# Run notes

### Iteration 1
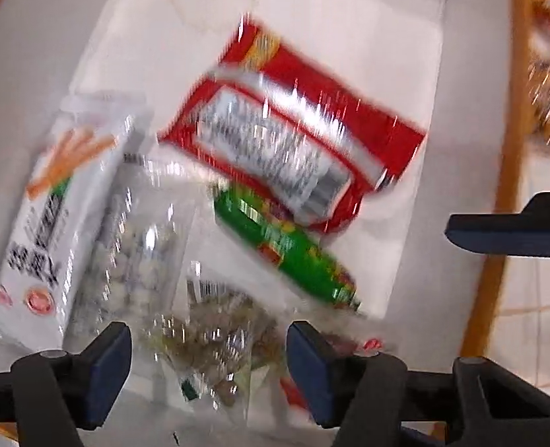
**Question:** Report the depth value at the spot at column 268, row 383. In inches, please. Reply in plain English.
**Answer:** Looks like 9.7 in.

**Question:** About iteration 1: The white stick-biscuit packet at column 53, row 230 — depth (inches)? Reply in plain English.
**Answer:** The depth is 9.0 in.

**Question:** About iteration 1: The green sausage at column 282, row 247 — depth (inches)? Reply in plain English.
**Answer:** About 9.5 in from the camera.


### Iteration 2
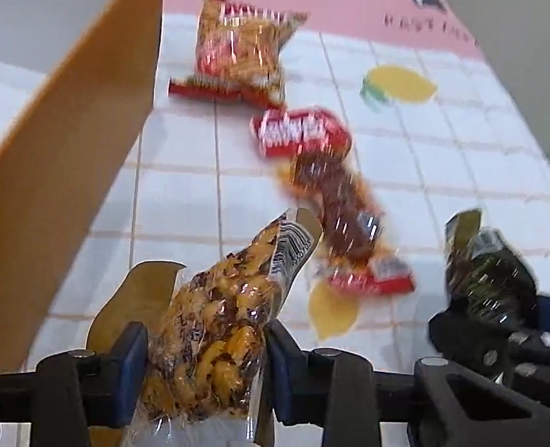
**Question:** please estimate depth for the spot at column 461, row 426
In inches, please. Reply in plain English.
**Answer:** Its depth is about 2.9 in.

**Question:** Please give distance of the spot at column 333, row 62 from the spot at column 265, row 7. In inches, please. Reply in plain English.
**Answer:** My estimate is 3.5 in.

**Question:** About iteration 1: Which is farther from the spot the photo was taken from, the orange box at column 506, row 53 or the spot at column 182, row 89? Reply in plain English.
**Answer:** It's the spot at column 182, row 89.

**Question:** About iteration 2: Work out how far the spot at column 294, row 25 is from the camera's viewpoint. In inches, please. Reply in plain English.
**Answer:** I'd estimate 13.0 in.

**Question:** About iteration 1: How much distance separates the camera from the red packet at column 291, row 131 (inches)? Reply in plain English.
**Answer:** Estimated at 9.6 in.

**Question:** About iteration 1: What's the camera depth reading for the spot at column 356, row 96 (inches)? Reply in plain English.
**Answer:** It's about 10.3 in away.

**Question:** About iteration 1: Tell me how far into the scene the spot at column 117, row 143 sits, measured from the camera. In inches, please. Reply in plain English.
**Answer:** The spot at column 117, row 143 sits about 9.0 in away.

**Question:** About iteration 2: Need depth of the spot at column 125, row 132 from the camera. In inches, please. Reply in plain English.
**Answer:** Depth: 10.4 in.

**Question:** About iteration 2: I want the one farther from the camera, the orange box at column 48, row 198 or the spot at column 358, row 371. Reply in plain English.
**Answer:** The orange box at column 48, row 198 lies farther out.

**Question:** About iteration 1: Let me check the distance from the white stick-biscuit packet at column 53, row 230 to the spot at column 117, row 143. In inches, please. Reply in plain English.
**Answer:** About 2.1 in.

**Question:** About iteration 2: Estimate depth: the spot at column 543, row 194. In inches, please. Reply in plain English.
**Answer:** I'd estimate 14.5 in.

